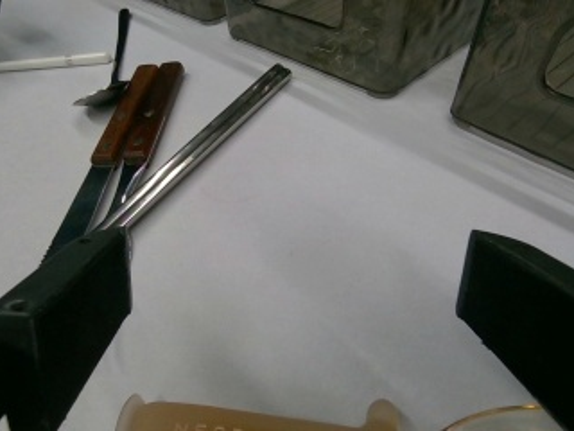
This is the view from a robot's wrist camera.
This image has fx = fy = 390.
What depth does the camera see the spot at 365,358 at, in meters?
Approximately 0.133m.
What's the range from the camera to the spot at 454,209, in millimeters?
Approximately 173mm.
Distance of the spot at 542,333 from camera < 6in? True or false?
True.
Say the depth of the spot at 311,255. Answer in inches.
Approximately 6.4in.
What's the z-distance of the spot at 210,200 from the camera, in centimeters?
Approximately 18.6cm.
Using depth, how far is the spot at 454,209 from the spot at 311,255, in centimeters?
Approximately 6.6cm.
